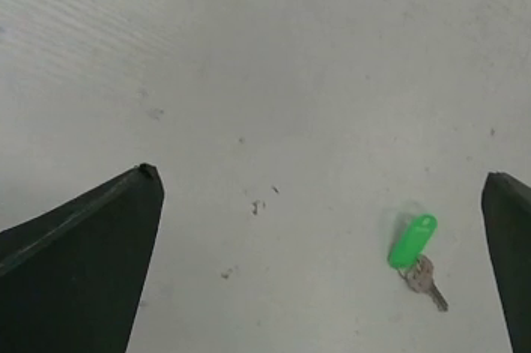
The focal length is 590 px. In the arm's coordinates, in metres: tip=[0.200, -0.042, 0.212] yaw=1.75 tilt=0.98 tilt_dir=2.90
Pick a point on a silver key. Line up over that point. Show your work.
Silver key: at (420, 277)
Spot straight below the gripper: (141, 137)
Gap right in the picture ≈ 0.194 m
Gap up in the picture ≈ -0.106 m
Picture right, in the arm's axes = (cos(yaw), sin(yaw)) = (cos(1.75), sin(1.75)) = (-0.178, 0.984)
Picture up, in the arm's axes = (-sin(yaw), cos(yaw)) = (-0.984, -0.178)
Move = gap right × picture right + gap up × picture up = 0.194 × (-0.178, 0.984) + (-0.106) × (-0.984, -0.178) = (0.070, 0.210) m
Target = tip + move = (0.200, -0.042) + (0.070, 0.210) = (0.270, 0.168) m
Length of the move = √(0.070² + 0.210²) = 0.221 m
Already lined up (within 0.02 m)? 0.221 ≥ 0.02, so no
